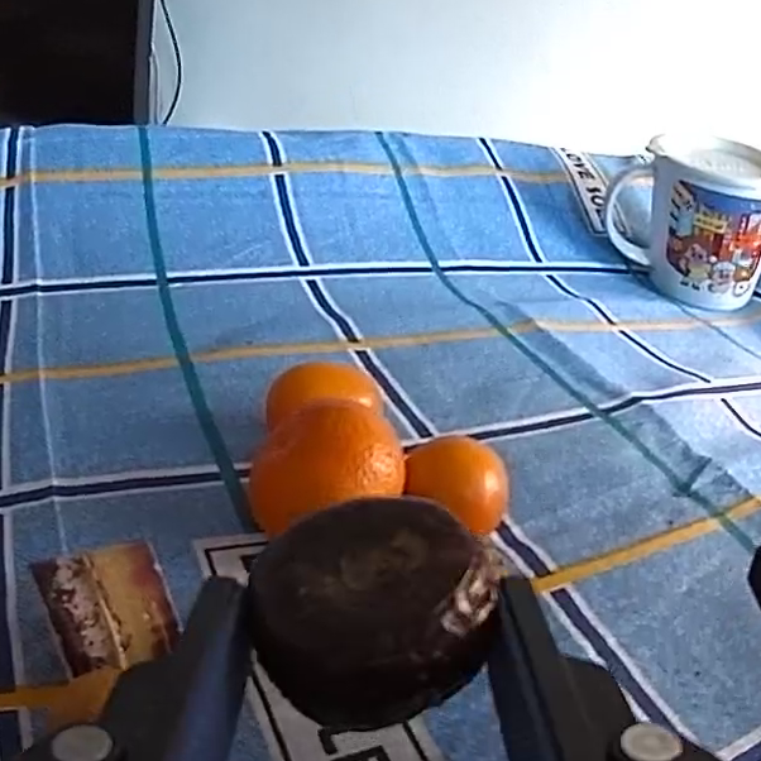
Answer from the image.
If the photo is cropped starting at the upper edge, would the dark brown round fruit near [371, 621] be removed before the printed mug?
[A] no
[B] yes
Answer: [A]
After a 90-degree clockwise rotation of the image, is the dark brown round fruit near [371, 621] positioned below or above the printed mug?
[A] above
[B] below
Answer: [A]
Would it be wrong to deny that the dark brown round fruit near [371, 621] is to the left of the printed mug, from the camera's perspective?
[A] no
[B] yes
Answer: [B]
Sorting by position in the frame with the lowest in the image listed first, which of the printed mug or the dark brown round fruit near [371, 621] comes first?
[A] the dark brown round fruit
[B] the printed mug
Answer: [A]
If the two objects were slid sideways until they lined up along the camera's line of sight, which would be blocked from view, the printed mug or the dark brown round fruit near [371, 621]?
[A] the printed mug
[B] the dark brown round fruit
Answer: [A]
